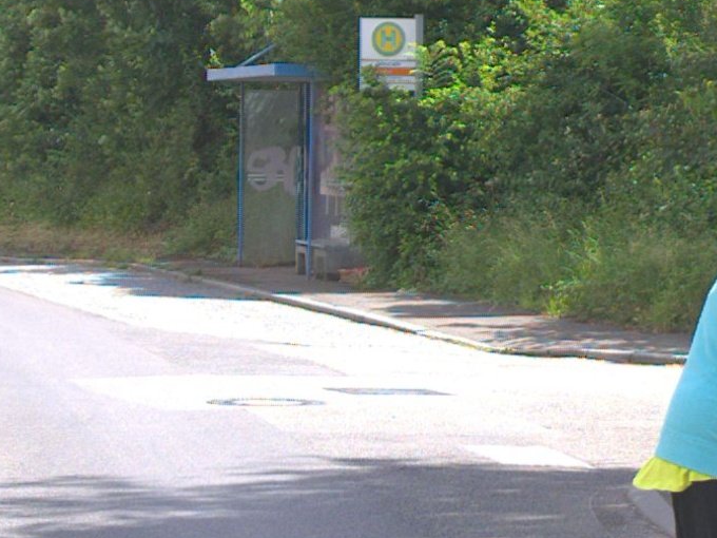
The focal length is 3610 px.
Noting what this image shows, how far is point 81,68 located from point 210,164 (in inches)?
399

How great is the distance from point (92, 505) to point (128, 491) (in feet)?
2.28

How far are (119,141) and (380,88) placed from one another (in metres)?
22.0

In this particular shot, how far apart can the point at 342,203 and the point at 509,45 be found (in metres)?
7.46

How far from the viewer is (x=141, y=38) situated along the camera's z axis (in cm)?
6237

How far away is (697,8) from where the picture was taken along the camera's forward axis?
132 ft

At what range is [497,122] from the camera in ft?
147

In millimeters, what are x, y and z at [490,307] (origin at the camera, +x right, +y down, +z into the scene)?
(1464, 429, 40032)

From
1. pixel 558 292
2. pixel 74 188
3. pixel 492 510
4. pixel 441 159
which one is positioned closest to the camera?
pixel 492 510

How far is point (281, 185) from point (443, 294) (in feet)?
33.9

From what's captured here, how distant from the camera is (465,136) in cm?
4519

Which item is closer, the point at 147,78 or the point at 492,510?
the point at 492,510

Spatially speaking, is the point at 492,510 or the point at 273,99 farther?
the point at 273,99

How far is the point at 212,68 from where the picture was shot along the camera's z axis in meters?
61.7

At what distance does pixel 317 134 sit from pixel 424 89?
7.28 m

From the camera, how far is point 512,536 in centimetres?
1472

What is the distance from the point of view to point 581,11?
4321 centimetres

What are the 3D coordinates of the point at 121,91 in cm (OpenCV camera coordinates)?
(-429, -320, 6527)

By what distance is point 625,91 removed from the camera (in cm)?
4362

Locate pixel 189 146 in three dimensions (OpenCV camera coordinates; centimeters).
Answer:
(-287, -207, 6120)

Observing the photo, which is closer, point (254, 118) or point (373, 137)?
point (373, 137)

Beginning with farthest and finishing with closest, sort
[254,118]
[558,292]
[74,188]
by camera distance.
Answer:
[74,188], [254,118], [558,292]

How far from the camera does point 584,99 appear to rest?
43608 millimetres
